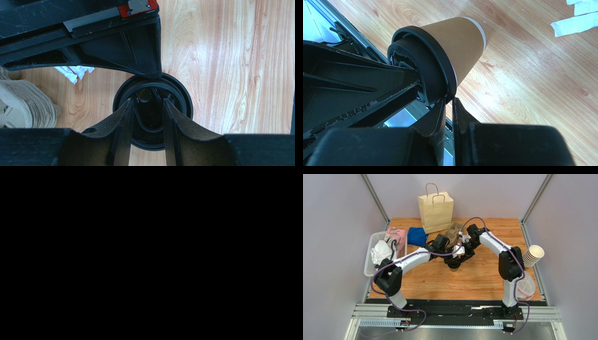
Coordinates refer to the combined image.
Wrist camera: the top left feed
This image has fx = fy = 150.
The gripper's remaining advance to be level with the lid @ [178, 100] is 6 millimetres.
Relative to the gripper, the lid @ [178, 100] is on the right.
